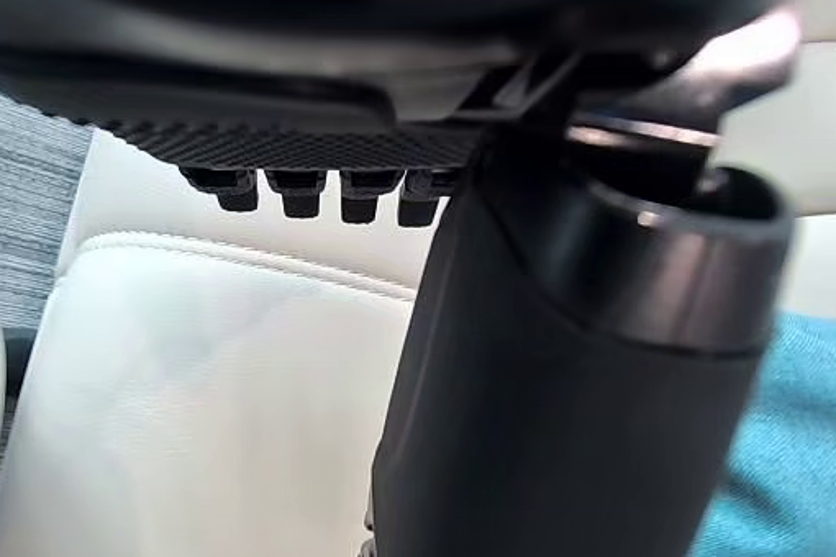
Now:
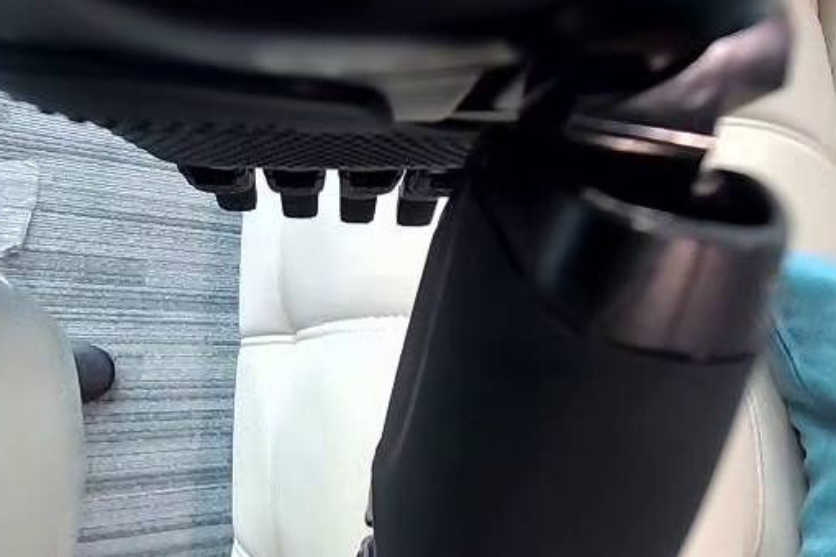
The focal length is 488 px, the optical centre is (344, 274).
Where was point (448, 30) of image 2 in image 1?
on the gripper
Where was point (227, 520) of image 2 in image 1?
[15, 495]
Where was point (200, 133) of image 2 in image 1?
on the gripper
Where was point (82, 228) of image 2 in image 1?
out of view
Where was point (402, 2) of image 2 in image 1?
on the gripper
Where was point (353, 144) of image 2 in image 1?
on the gripper
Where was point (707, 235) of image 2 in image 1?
on the gripper
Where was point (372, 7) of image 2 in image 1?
on the gripper
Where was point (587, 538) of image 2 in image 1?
on the gripper
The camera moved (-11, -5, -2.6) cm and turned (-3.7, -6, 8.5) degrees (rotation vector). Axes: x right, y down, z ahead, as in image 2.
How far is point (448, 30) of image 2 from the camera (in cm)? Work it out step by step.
Match in image 1: it moves with the camera, so can't triangulate
Depth ≈ 4.1 cm
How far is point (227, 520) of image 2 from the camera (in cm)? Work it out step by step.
Match in image 1: (15, 495)
Lens distortion: small
Without the rotation = (15, 495) rotated by (3.7, 6, -8.5) degrees = (122, 485)
Shift in x = 122 - 227 = -105 px
Pixels from centre = 122 - 344 = -222 px
Depth = (focal length × move right - pixels from centre × move ahead) / shift = (488 × (-11) - (-222) × (-2.6)) / (-105) = (-5368 - 577.2) / (-105) = -5945.2 / (-105) = 56.6 cm
